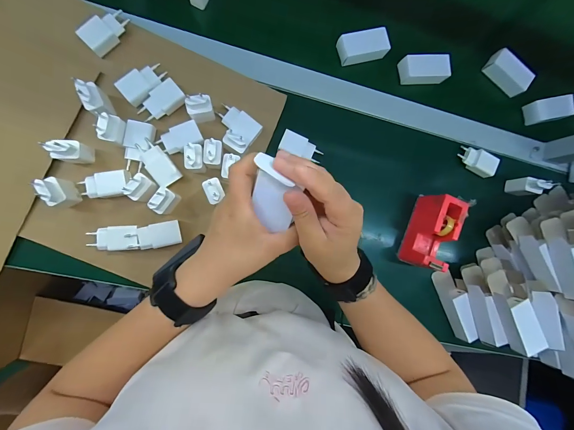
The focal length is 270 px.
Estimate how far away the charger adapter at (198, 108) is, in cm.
43.7
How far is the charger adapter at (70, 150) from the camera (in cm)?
40.7
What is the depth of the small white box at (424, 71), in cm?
53.9
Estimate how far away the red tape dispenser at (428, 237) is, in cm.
49.3
